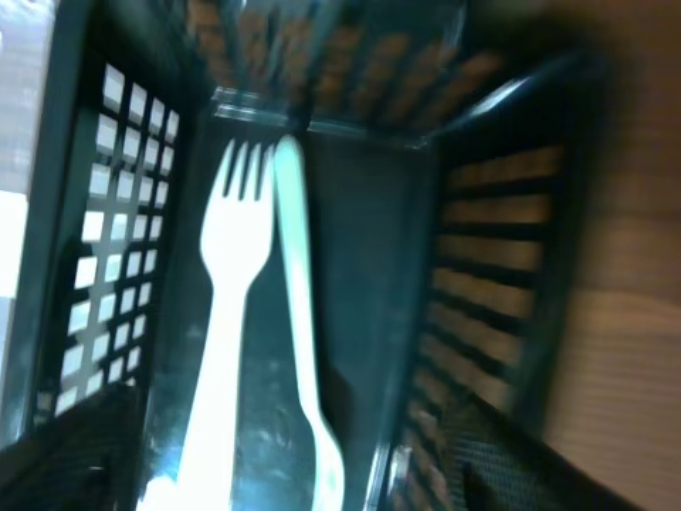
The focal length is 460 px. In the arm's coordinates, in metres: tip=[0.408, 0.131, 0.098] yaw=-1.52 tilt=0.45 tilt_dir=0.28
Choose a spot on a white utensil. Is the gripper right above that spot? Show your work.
White utensil: at (288, 155)
Spot straight below the gripper: (313, 340)
Gap right in the picture: about -0.010 m
Gap up in the picture: about 0.077 m
Picture right, in the arm's axes = (cos(yaw), sin(yaw)) = (cos(-1.52), sin(-1.52)) = (0.051, -0.999)
Picture up, in the arm's axes = (-sin(yaw), cos(yaw)) = (0.999, 0.051)
Move = gap right * picture right + gap up * picture up = -0.010 * (0.051, -0.999) + 0.077 * (0.999, 0.051) = (0.076, 0.014) m
New position = tip + move = (0.408, 0.131) + (0.076, 0.014) = (0.484, 0.145) m
Length of the move = sqrt(0.076^2 + 0.014^2) = 0.077 m
Lined up (within 0.02 m)? 0.077 >= 0.02, so no
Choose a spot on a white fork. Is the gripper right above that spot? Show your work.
White fork: at (236, 239)
Spot straight below the gripper: (313, 340)
Gap right in the picture: about -0.031 m
Gap up in the picture: about 0.042 m
Picture right, in the arm's axes = (cos(yaw), sin(yaw)) = (cos(-1.52), sin(-1.52)) = (0.051, -0.999)
Picture up, in the arm's axes = (-sin(yaw), cos(yaw)) = (0.999, 0.051)
Move = gap right * picture right + gap up * picture up = -0.031 * (0.051, -0.999) + 0.042 * (0.999, 0.051) = (0.040, 0.033) m
New position = tip + move = (0.408, 0.131) + (0.040, 0.033) = (0.448, 0.164) m
Length of the move = sqrt(0.040^2 + 0.033^2) = 0.052 m
Lined up (within 0.02 m)? 0.052 >= 0.02, so no
